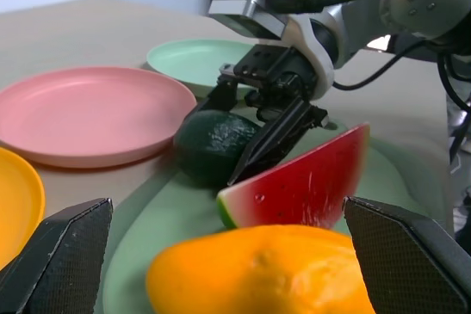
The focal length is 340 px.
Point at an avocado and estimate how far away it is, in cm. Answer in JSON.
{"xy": [212, 138], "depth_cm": 22.6}
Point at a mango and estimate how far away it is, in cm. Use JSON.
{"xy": [265, 294], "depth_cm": 12.5}
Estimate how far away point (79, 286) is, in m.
0.074
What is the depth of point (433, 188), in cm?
26.3
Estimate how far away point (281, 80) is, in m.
0.230
